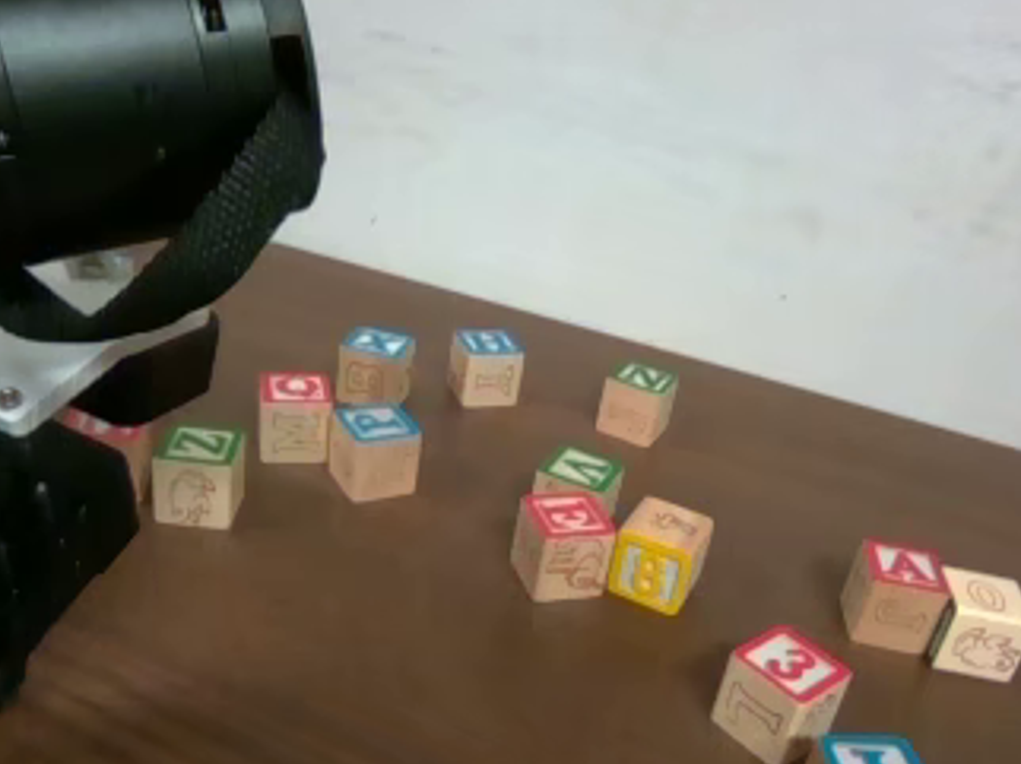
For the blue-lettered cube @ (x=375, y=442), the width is 3.8 cm.
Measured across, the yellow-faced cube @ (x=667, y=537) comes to 3.3 cm.
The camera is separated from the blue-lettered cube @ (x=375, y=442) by 43.5 cm.
